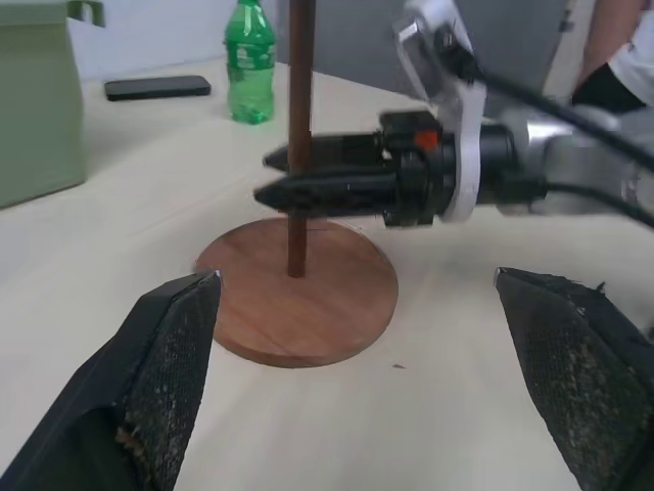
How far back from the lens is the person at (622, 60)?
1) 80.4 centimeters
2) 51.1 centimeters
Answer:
1
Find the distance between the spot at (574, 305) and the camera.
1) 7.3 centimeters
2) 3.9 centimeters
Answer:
1
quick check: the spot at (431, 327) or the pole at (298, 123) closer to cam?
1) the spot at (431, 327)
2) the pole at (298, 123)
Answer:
2
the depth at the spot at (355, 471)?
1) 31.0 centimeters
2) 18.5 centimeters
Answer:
2
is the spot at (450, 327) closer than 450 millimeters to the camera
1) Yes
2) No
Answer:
1
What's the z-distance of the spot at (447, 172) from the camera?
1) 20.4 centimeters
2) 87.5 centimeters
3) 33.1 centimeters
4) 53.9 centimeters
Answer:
1
